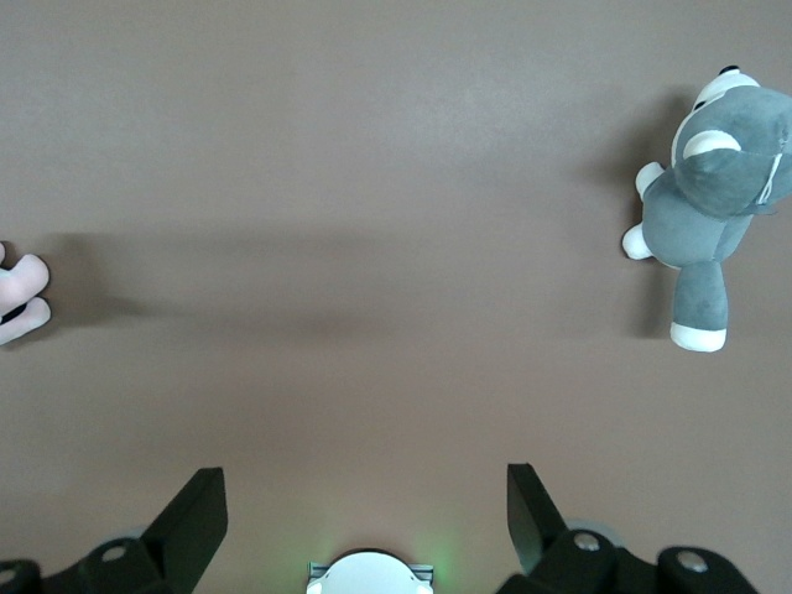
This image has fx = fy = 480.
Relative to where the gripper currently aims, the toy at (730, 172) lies 29.7 centimeters right and 13.9 centimeters up.
